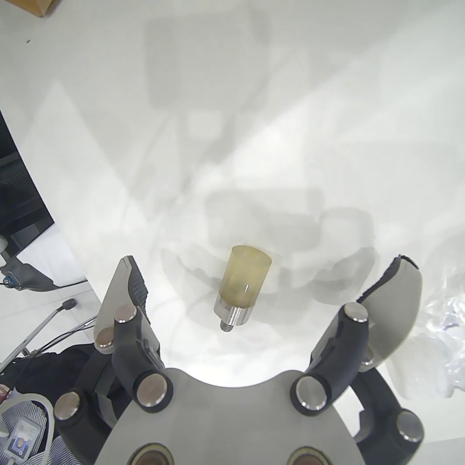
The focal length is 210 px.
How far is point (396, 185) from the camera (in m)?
0.112
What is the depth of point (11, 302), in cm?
108.4
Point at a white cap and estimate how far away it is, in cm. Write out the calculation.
Pixel: (417, 370)
Edge pixels: (389, 375), (444, 363)
Span in the image = √((444 - 389)² + (375 - 363)²) = 56 px
Physical span ≈ 2.7 cm
Distance from the camera = focal length · physical span / span in the image = 210 · 2.7 / 56 = 10.1 cm
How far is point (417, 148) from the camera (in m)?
0.104
